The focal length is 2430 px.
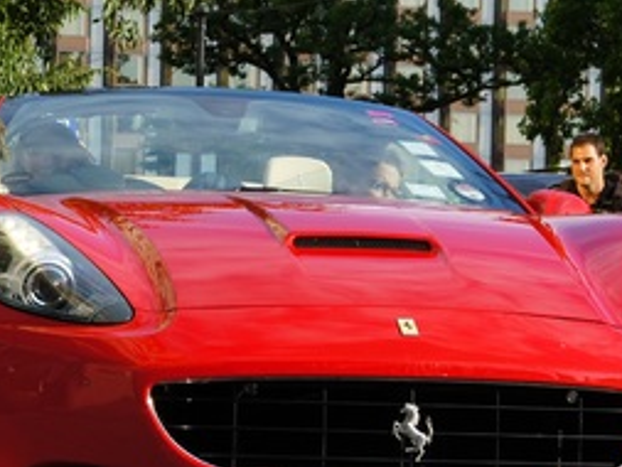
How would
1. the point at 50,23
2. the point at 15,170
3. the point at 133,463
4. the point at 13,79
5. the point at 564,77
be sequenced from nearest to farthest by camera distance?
the point at 133,463 → the point at 15,170 → the point at 50,23 → the point at 13,79 → the point at 564,77

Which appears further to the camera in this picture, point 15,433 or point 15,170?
point 15,170

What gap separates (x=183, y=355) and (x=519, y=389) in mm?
760

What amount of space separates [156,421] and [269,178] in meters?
1.52

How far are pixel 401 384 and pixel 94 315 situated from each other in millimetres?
697

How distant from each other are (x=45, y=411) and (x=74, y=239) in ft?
1.69

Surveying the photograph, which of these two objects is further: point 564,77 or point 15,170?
point 564,77

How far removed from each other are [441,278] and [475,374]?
0.40 m

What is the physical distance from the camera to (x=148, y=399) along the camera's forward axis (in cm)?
523

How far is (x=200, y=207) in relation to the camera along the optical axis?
20.0ft

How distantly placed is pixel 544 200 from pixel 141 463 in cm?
190

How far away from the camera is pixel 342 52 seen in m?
74.8

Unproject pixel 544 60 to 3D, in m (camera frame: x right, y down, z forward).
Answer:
(4.83, -3.59, 51.00)

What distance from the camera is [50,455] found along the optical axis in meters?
5.29

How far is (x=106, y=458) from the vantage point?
5.25 metres

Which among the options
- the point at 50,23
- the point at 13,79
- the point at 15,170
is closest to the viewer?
the point at 15,170

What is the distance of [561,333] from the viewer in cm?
556

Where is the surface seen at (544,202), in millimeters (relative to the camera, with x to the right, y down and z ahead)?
(636, -84, 6724)

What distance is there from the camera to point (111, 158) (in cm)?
659

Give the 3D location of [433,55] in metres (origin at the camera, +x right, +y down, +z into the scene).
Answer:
(3.63, -5.28, 72.70)

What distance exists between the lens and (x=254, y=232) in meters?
5.86

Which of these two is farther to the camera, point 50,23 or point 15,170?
point 50,23

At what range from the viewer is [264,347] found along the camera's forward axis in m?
5.29
